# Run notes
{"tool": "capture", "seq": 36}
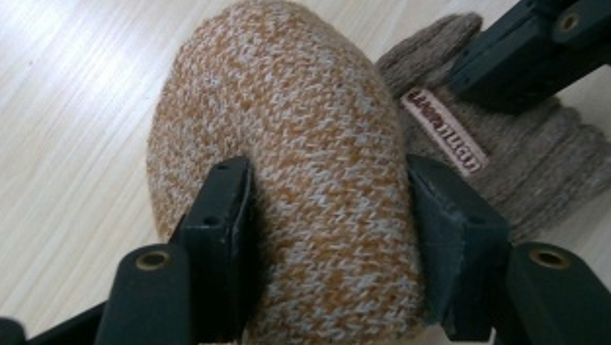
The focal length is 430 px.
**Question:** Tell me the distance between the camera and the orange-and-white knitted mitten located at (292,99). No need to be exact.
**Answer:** about 9 centimetres

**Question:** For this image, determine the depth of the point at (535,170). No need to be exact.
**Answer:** about 15 centimetres

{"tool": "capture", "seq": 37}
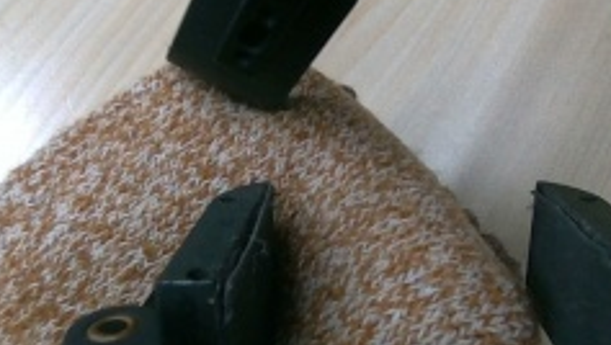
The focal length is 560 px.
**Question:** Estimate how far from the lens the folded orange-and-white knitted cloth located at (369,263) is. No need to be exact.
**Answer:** about 9 centimetres

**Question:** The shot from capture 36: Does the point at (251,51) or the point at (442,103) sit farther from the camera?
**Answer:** the point at (442,103)

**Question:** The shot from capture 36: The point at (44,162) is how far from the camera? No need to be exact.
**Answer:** about 26 centimetres

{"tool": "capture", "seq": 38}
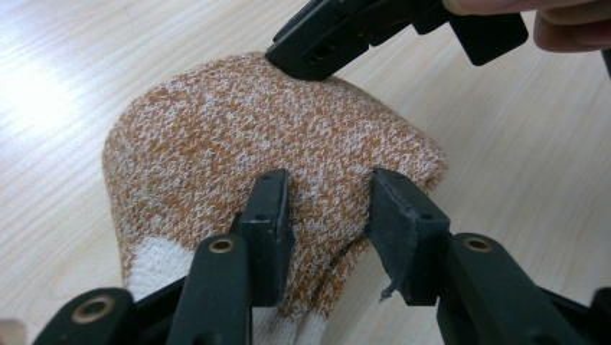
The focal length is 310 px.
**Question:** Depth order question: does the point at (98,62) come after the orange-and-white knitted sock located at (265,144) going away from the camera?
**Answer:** yes

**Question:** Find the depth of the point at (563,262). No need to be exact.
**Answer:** about 16 centimetres

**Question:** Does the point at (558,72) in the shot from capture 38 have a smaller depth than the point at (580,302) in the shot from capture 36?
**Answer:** no

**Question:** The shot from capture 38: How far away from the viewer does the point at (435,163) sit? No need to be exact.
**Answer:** about 10 centimetres

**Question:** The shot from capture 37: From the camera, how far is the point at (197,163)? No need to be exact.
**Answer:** about 10 centimetres

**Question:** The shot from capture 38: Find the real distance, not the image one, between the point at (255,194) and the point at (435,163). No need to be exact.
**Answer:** about 6 centimetres

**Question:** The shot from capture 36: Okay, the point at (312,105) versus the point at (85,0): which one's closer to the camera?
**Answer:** the point at (312,105)

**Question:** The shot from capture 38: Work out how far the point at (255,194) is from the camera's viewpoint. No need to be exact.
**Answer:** about 8 centimetres

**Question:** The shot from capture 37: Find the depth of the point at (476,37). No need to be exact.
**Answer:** about 19 centimetres

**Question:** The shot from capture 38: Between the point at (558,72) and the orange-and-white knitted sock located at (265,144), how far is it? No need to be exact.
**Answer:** about 24 centimetres

